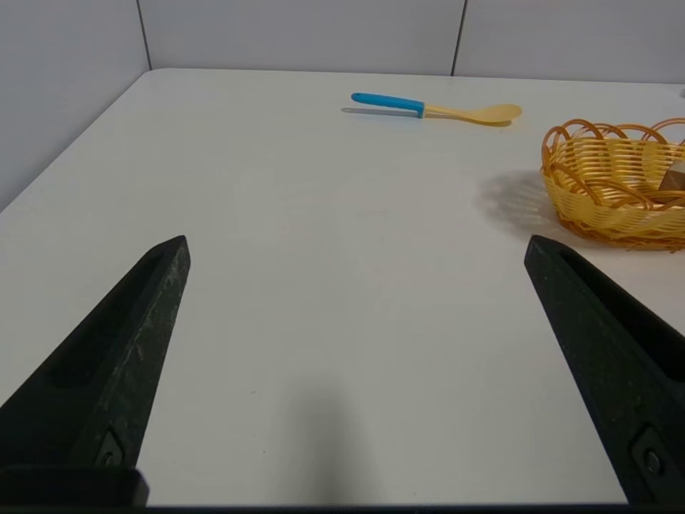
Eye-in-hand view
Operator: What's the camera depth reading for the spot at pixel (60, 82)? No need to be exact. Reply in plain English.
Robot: The spot at pixel (60, 82) has a depth from the camera of 407 millimetres.
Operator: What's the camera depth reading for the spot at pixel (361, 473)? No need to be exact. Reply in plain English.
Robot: The spot at pixel (361, 473) has a depth from the camera of 191 millimetres.
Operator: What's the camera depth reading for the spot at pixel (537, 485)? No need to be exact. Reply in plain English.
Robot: The spot at pixel (537, 485) has a depth from the camera of 192 millimetres.
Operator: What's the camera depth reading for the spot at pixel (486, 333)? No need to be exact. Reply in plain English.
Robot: The spot at pixel (486, 333) has a depth from the camera of 256 millimetres.
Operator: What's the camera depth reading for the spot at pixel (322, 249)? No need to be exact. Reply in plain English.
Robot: The spot at pixel (322, 249) has a depth from the camera of 308 millimetres.
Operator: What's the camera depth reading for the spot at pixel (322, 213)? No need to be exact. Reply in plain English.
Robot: The spot at pixel (322, 213) has a depth from the camera of 341 millimetres.
